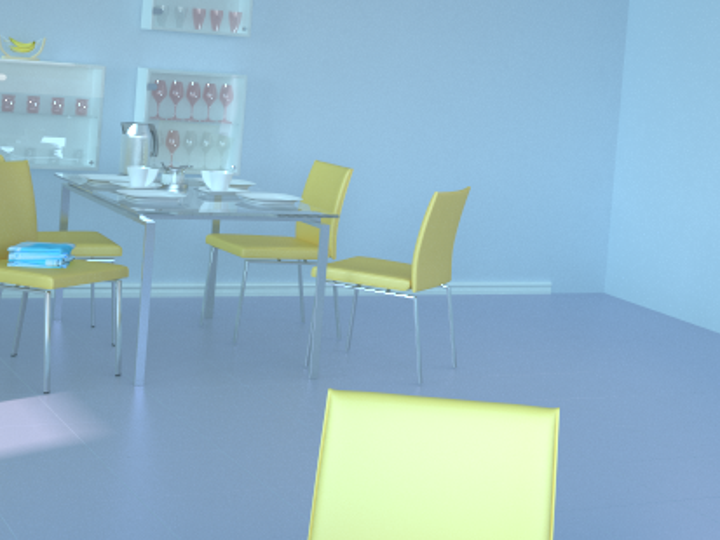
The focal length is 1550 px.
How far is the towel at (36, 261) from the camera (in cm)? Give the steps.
Edge pixels: (8, 259), (71, 261)
Actual size: about 21.5 cm
Size in pixels = sqrt((71 - 8)^2 + (261 - 259)^2) = 63 px
Depth = focal length * actual size / size in pixels = 1550 * 21.5 / 63 = 529.0 cm
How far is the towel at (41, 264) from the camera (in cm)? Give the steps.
Edge pixels: (9, 262), (73, 262)
Actual size: about 21.7 cm
Size in pixels = 73 - 9 = 64 px
Depth = focal length * actual size / size in pixels = 1550 * 21.7 / 64 = 525.5 cm
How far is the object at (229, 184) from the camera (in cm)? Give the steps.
Edge pixels: (190, 182), (253, 185)
Actual size: about 25.4 cm
Size in pixels = sqrt((253 - 190)^2 + (185 - 182)^2) = 63 px
Depth = focal length * actual size / size in pixels = 1550 * 25.4 / 63 = 624.9 cm
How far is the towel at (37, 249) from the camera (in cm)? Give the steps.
Edge pixels: (9, 249), (73, 247)
Actual size: about 21.7 cm
Size in pixels = sqrt((73 - 9)^2 + (249 - 247)^2) = 64 px
Depth = focal length * actual size / size in pixels = 1550 * 21.7 / 64 = 525.5 cm
